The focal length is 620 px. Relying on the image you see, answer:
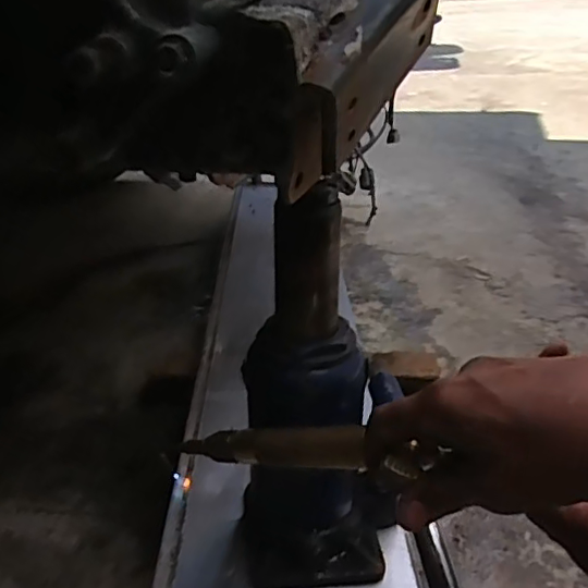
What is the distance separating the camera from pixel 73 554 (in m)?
0.63

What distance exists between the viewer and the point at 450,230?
1486 mm

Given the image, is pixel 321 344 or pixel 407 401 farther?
pixel 321 344

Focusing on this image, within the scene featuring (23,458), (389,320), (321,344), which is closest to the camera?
(321,344)

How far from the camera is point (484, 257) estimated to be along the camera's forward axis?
1345 mm

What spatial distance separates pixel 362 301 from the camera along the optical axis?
113.1cm

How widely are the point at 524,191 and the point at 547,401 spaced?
5.098ft

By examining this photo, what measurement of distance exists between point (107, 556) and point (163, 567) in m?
0.16

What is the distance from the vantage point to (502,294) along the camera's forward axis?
47.29 inches

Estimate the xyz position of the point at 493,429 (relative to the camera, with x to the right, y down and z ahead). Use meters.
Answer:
(0.093, 0.063, 0.289)

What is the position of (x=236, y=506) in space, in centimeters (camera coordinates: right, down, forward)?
(-5.4, 20.1, 57.6)

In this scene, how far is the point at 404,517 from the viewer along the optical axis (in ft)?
1.10

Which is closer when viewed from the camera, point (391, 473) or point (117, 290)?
point (391, 473)

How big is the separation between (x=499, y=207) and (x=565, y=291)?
0.45 m

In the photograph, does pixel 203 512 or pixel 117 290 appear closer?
pixel 203 512

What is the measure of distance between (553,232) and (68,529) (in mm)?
1225

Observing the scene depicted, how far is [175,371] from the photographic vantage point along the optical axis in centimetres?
85.2

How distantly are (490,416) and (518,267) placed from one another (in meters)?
1.07

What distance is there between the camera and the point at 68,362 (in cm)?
95.8

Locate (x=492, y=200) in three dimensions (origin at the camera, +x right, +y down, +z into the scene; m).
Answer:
(0.514, -0.240, 1.636)

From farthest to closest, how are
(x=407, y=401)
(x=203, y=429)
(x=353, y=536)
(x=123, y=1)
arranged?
(x=203, y=429), (x=353, y=536), (x=123, y=1), (x=407, y=401)

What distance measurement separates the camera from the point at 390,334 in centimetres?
102.5

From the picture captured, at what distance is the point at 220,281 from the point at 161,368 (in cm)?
23.5
